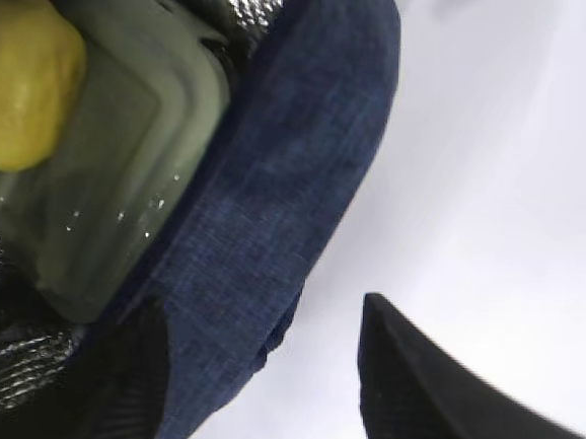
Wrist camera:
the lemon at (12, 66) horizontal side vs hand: left
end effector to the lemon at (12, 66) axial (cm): 9.3
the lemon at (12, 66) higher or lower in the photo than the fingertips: higher
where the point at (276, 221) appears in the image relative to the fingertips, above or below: above
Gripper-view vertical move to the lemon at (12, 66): up
